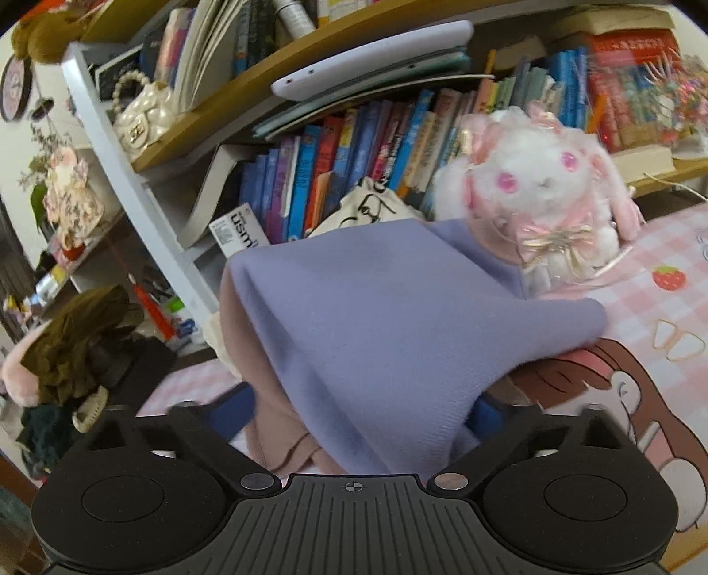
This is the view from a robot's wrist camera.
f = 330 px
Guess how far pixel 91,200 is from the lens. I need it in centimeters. 39.1
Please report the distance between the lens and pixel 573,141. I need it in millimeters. 218
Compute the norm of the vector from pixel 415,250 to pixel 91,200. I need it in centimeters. 51.7
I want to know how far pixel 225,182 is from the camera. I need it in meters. 0.419
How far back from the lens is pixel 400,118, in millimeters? 358
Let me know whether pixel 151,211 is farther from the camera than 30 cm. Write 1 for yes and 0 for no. 1
